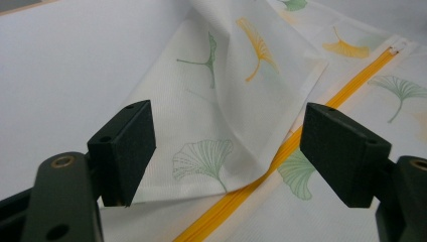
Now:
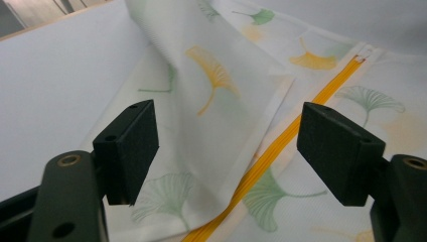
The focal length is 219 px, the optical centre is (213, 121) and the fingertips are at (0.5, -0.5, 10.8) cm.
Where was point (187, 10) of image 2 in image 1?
out of view
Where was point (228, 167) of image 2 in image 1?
[267, 136]
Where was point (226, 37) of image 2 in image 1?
[266, 16]
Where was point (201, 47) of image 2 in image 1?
[248, 20]
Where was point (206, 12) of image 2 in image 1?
out of view
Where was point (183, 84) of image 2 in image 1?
[234, 49]
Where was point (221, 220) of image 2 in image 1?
[257, 185]
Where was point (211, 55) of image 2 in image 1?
[256, 30]
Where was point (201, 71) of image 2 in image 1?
[249, 41]
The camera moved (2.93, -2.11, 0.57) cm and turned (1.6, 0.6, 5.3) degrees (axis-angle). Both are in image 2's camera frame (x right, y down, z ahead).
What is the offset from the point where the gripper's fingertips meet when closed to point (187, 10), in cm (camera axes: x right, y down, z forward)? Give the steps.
Same point in image 1: out of view, so can't triangulate
Estimated depth ≈ 19.4 cm
Right of the camera = (x − centre x) × depth / focal length = (187 − 213) × 19.4 / 219 = -2.3 cm
Down from the camera = (y − centre y) × depth / focal length = (10 − 121) × 19.4 / 219 = -9.8 cm
Offset = (right, down, depth) − fingertips = (-2.3, -9.8, 19.4) − (0.5, -0.5, 10.8) = (-2.8, -9.3, 8.6) cm
Between the fingers? no
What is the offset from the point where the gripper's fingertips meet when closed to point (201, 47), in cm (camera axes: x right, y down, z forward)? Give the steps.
Same point in image 1: (248, 20)
Lens distortion: small
Without the rotation = (248, 20) rotated by (-1.6, -0.6, -5.3) degrees = (236, 25)
Disparity in x = 236 − 201 = 35 px
Pixels from centre = 236 − 213 = 23 px
Depth = (focal length × move right − pixels from centre × move ahead) / disparity = (219 × 2.93 − 23 × 0.57) / 35 = (641.67 − 13.11) / 35 = 628.56 / 35 = 18.0 cm
Right of the camera = (x − centre x) × depth / focal length = (201 − 213) × 18.0 / 219 = -1.0 cm
Down from the camera = (y − centre y) × depth / focal length = (47 − 121) × 18.0 / 219 = -6.1 cm
Offset = (right, down, depth) − fingertips = (-1.0, -6.1, 18.0) − (0.5, -0.5, 10.8) = (-1.5, -5.6, 7.2) cm
Between the fingers? no
